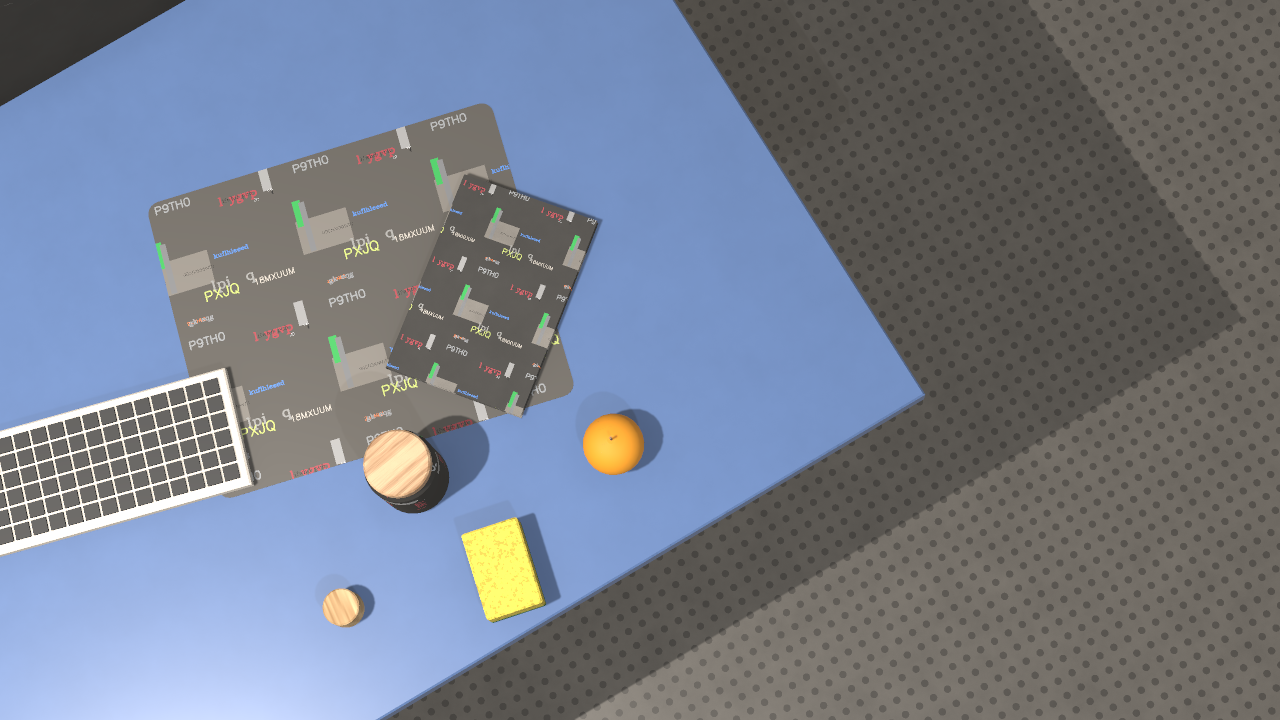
the cylinder seen at [343, 608] camera range	7 ft.
estimated 3D distance, the keyboard seen at [120, 461] to the jar seen at [406, 471]	1 ft.
3D dist pixel [795, 315] to the book seen at [492, 295]	1 ft.
the keyboard seen at [120, 461]/pixel [1243, 59] farther from lens	Pixel [1243, 59].
viewer distance to the jar seen at [406, 471]	7 ft.
